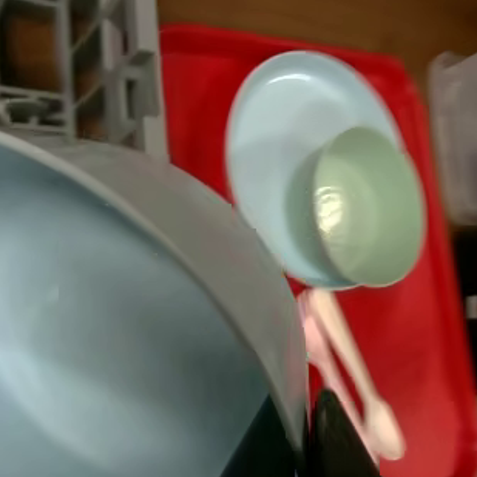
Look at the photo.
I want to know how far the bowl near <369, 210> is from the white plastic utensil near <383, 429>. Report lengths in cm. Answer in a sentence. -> I get 18.0 cm.
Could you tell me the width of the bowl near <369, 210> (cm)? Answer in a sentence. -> I'd say 8.8 cm.
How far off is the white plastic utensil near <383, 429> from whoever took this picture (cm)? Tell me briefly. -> About 40.2 cm.
